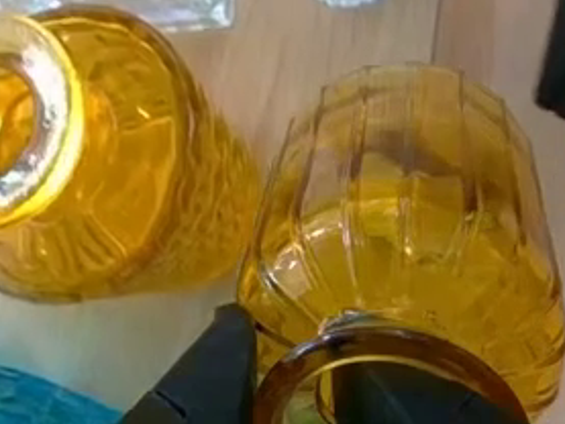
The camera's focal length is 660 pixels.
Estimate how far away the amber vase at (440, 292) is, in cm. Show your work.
Actual span ≈ 4.8 cm
Opposite edges: (251, 313), (557, 280)
Span in the image = √((557 − 251)² + (313 − 280)²) = 308 px
Distance = focal length × actual span ÷ span in the image = 660 × 4.8 ÷ 308 = 10.3 cm
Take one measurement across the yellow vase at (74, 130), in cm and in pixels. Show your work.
Actual span ≈ 6.7 cm
Opposite edges: (61, 9), (93, 295)
Span in the image = √((93 − 61)² + (295 − 9)²) = 288 px
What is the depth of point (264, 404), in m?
0.095
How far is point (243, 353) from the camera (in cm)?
8.7
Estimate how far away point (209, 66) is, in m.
0.230
